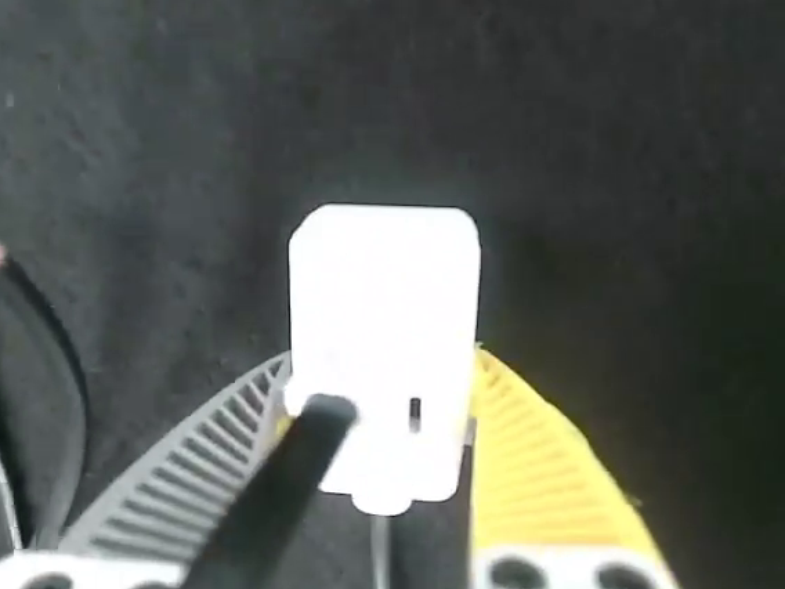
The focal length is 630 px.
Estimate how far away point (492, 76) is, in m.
0.109
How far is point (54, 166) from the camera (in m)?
0.118
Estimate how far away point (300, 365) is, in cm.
11.2
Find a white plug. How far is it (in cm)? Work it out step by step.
Location: (384, 277)
Endpoints: (376, 513), (386, 206)
Apparent size = √((386 - 376)² + (513 - 206)²) = 307 px
Physical size ≈ 5.4 cm
Distance = focal length · physical size / apparent size = 630 · 5.4 / 307 = 11.1 cm
